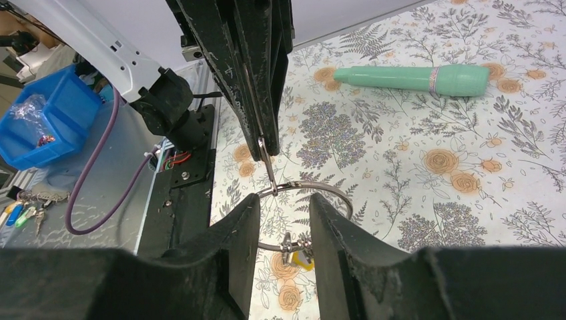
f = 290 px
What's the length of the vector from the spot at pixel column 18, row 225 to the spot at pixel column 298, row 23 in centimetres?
76.1 cm
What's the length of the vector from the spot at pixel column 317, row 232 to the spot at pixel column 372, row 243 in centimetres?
3.5 cm
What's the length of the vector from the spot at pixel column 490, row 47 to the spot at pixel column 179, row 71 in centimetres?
69.2 cm
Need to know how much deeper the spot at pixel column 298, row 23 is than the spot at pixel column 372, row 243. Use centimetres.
62.0 cm
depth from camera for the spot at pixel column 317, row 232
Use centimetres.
11.4 cm
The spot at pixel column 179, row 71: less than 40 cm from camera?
No
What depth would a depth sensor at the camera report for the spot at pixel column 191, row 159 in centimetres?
52.5 cm
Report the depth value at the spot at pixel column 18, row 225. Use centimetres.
59.6 cm
